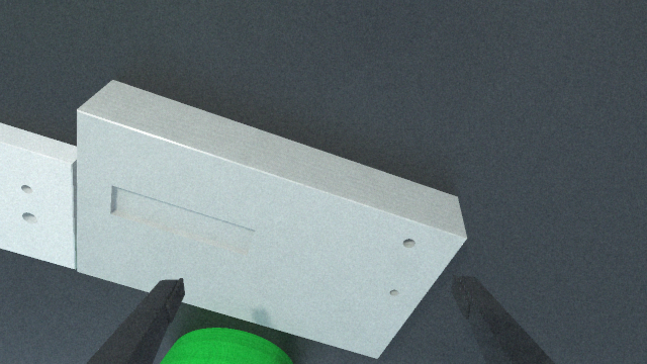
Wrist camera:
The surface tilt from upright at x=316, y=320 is 90 deg.
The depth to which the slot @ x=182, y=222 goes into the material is 3 millimetres.
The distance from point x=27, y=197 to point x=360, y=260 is 173 millimetres.
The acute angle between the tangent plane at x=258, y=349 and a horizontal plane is 78 deg.
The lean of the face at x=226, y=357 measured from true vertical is 9 deg.
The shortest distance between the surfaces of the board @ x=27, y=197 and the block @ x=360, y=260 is 11 millimetres.
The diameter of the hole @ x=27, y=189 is 6 millimetres.
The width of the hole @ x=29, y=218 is 8 millimetres.
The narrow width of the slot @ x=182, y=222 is 18 millimetres.
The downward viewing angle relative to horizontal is 54 deg.
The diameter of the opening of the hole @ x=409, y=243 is 5 millimetres.
